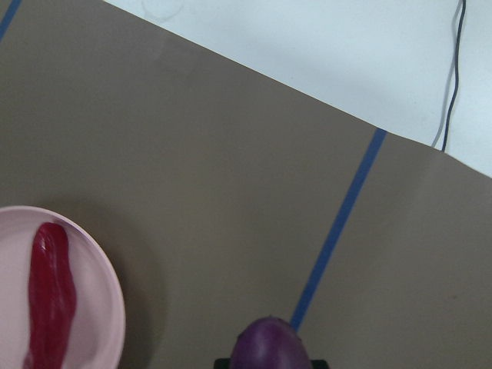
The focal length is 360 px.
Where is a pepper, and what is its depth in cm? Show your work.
Pixel: (51, 287)
Edge pixels: (28, 295), (75, 298)
Apparent span = sqrt((75 - 28)**2 + (298 - 295)**2) = 47 px
Real span ~ 4.4 cm
Depth = focal length * real span / apparent span = 360 * 4.4 / 47 = 33.7 cm
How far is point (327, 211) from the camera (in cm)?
33.7
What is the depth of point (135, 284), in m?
0.346
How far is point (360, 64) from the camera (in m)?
0.413
